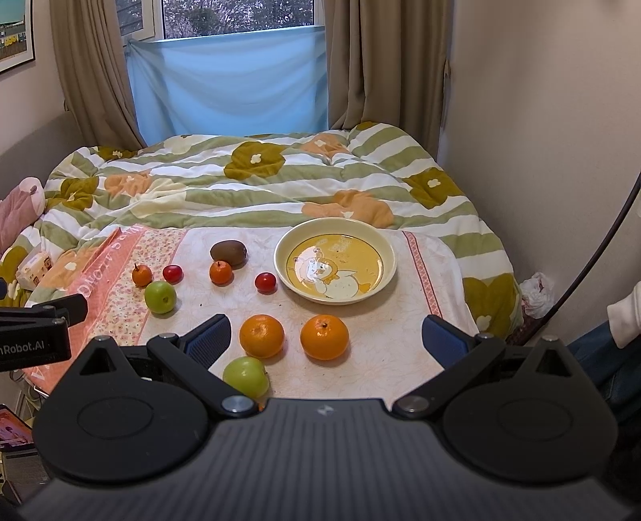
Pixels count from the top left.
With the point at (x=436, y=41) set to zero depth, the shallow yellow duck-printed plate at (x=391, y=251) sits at -67 centimetres.
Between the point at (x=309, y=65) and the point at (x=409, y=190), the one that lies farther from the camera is the point at (x=309, y=65).
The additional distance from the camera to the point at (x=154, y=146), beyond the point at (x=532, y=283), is 58 centimetres.
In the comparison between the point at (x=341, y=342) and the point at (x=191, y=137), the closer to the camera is the point at (x=341, y=342).
